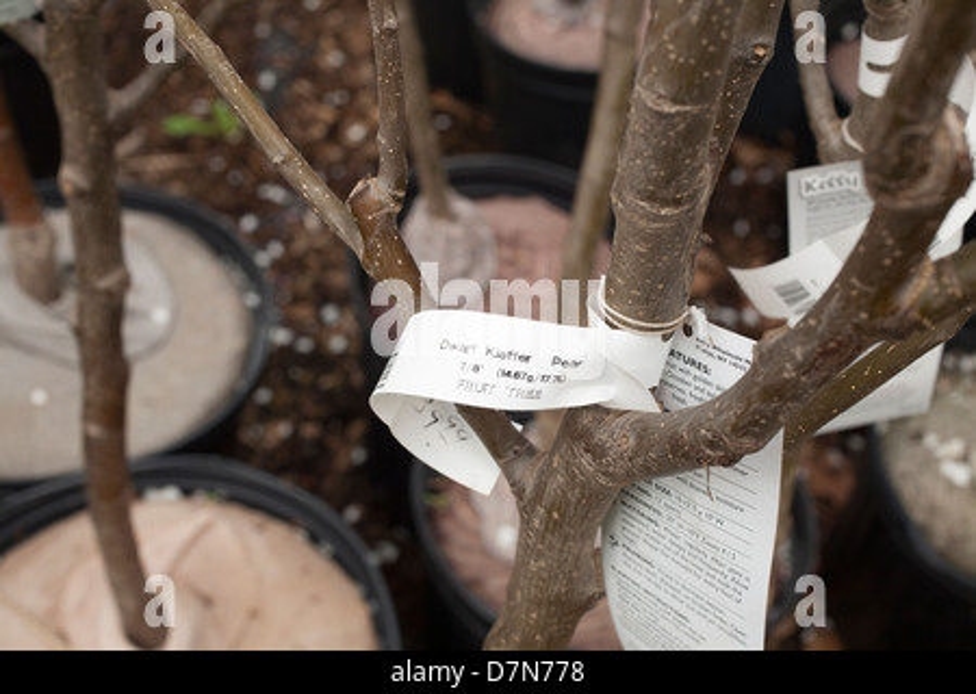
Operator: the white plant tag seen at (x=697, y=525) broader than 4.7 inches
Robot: No
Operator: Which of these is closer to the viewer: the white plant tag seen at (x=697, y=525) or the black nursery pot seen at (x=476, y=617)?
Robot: The white plant tag
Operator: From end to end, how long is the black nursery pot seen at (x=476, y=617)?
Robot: 10.0 inches
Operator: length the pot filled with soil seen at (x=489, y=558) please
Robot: 10.4 inches
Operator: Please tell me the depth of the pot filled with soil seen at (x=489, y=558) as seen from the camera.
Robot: 43.4 inches
